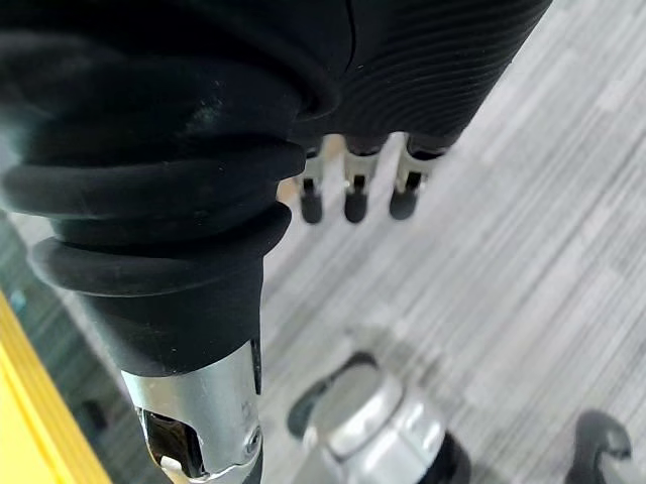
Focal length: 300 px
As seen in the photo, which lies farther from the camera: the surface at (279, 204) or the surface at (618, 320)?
surface at (618, 320)
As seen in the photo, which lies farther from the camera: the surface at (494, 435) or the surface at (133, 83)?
surface at (494, 435)
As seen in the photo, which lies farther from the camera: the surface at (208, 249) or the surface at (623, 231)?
surface at (623, 231)
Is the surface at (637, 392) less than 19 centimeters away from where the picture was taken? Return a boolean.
False
